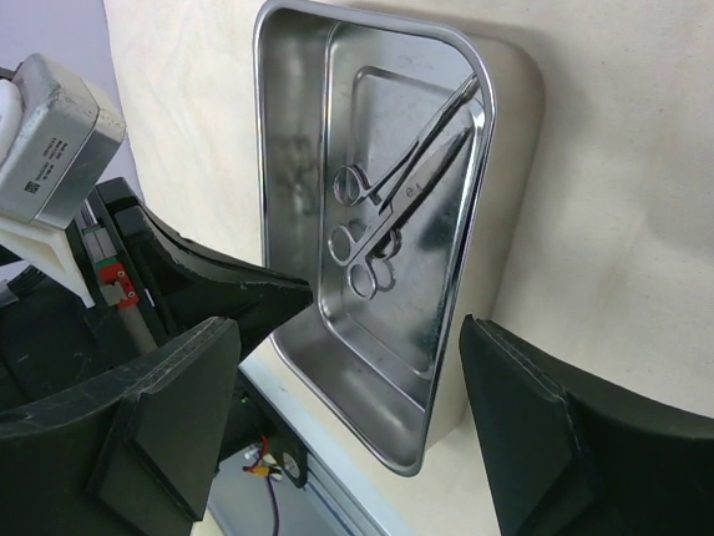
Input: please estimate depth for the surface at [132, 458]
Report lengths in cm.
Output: around 8.0 centimeters
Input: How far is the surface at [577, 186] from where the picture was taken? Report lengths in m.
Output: around 0.190 meters
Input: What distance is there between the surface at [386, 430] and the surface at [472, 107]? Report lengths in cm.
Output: around 19.7 centimeters
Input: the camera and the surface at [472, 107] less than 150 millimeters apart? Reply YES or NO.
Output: NO
